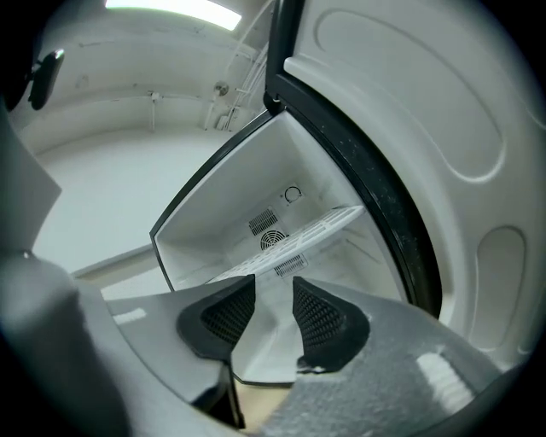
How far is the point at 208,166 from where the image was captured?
18.1 cm

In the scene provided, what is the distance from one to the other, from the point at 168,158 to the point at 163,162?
3.27 inches

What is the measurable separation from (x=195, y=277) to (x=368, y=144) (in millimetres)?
391

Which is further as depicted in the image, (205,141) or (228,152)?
(205,141)

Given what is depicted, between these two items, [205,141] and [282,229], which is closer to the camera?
[282,229]

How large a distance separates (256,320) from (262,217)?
1.055ft

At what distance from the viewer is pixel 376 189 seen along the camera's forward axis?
78 millimetres

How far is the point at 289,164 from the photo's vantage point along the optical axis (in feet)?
0.877

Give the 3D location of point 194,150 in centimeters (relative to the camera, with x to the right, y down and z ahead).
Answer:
(-92.2, -74.4, 128.8)

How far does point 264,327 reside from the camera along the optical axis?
1.087ft

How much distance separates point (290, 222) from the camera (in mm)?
357

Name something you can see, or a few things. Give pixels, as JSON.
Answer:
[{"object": "shelf", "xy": [316, 229]}]

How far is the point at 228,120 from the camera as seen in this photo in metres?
1.667

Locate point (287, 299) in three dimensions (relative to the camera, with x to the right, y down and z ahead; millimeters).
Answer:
(40, 256, 347)

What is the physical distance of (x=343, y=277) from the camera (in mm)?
301

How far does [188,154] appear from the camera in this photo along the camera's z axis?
1214 mm

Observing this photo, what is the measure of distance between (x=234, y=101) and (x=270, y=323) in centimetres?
229.5

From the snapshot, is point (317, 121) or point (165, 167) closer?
point (317, 121)
